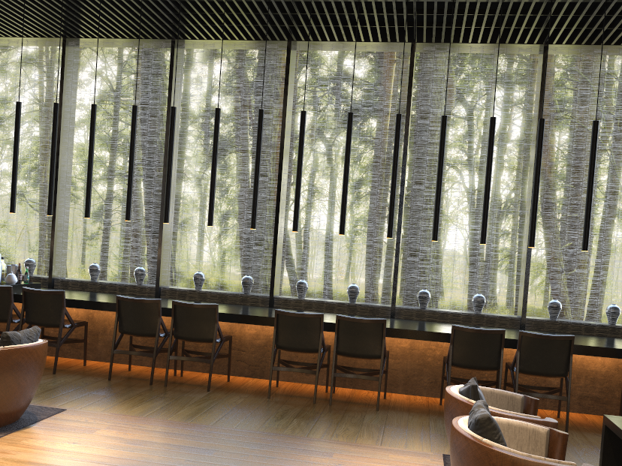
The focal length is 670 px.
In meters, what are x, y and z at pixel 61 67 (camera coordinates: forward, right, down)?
(8.77, -3.25, -2.15)

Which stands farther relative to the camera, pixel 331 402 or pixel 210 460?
pixel 331 402

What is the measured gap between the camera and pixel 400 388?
6708mm

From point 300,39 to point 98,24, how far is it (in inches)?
97.1

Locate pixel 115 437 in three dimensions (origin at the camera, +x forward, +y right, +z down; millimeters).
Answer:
(4490, -1352, 1415)

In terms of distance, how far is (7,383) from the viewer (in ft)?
14.4

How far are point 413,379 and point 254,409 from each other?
1.87m

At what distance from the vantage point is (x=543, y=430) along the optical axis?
339cm

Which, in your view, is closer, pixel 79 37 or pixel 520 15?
pixel 520 15

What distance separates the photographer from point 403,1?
6.79 metres

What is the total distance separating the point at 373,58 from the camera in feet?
26.8

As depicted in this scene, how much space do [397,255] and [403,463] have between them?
3795mm

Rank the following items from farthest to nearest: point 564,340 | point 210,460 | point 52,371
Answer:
point 52,371
point 564,340
point 210,460

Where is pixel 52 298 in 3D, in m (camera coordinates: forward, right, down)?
(6.53, -2.56, 0.65)

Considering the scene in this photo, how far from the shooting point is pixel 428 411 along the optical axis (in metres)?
6.01

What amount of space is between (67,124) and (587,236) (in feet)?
21.5

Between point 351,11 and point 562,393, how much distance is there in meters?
4.55

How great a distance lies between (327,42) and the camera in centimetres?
821

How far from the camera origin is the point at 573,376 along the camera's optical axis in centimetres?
645

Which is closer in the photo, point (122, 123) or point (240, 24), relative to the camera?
point (240, 24)

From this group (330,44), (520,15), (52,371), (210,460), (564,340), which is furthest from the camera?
(330,44)

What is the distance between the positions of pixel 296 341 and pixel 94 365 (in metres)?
2.40

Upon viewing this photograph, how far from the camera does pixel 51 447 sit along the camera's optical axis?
13.7ft
